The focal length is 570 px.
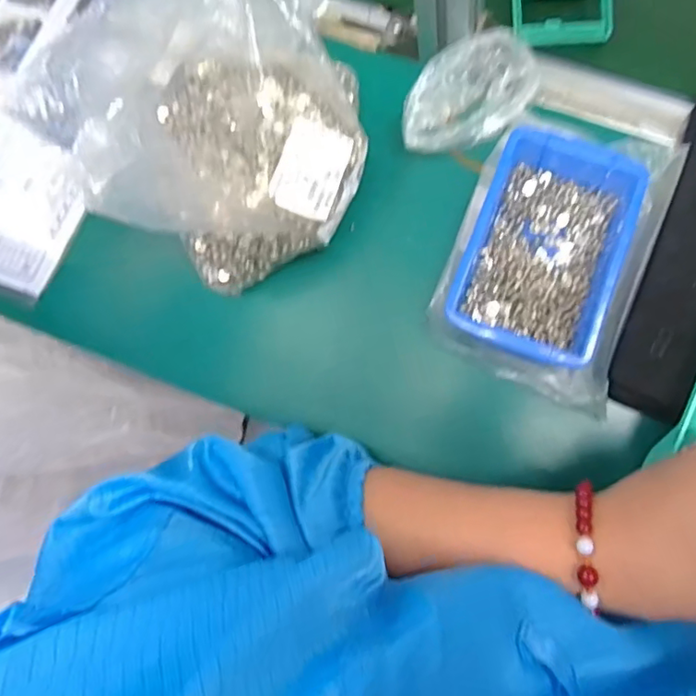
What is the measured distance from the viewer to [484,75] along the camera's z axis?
1.263 feet

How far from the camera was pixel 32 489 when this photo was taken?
60.9 centimetres

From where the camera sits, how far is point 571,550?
273 mm

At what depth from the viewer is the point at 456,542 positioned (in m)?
0.294

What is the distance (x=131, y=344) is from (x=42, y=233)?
10.9 cm

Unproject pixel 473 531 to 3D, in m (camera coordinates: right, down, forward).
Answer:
(0.066, 0.090, 0.296)

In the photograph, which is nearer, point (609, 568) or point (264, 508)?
point (609, 568)

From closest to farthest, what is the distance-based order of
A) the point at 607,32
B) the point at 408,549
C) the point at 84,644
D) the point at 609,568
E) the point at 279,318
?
the point at 84,644 < the point at 609,568 < the point at 408,549 < the point at 607,32 < the point at 279,318

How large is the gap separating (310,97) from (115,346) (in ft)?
0.872

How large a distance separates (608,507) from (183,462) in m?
0.215

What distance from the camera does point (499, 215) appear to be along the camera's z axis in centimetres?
39.3

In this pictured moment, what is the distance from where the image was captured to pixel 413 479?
33.0 centimetres

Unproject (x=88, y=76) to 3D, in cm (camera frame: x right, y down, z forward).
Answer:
(-19.2, -20.8, 44.0)

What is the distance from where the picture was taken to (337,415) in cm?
58.5

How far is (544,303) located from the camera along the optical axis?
384mm

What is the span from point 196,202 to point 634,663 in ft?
1.165

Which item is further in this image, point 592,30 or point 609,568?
point 592,30

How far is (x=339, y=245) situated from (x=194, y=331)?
150 millimetres

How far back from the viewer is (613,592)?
0.263 metres

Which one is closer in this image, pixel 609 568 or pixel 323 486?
pixel 609 568

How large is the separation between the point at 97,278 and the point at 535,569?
1.272 feet

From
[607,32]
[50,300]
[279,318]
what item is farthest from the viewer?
[279,318]

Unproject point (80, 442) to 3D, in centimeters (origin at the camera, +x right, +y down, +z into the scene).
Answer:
(-23.8, 8.0, 58.8)
